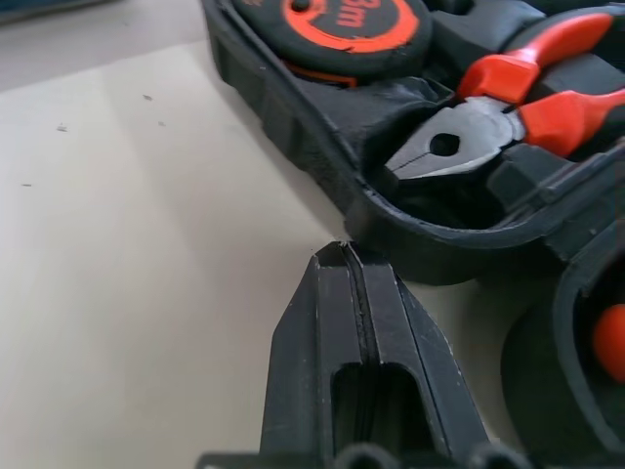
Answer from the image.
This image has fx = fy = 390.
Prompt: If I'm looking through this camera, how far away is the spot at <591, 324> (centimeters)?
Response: 8.7 centimeters

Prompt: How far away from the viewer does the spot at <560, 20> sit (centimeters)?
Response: 13.5 centimeters

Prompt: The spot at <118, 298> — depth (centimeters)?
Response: 9.7 centimeters

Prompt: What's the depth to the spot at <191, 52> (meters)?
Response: 0.155 meters

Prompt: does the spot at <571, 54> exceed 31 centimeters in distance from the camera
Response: no

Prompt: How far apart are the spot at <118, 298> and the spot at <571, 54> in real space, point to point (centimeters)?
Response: 16.7 centimeters

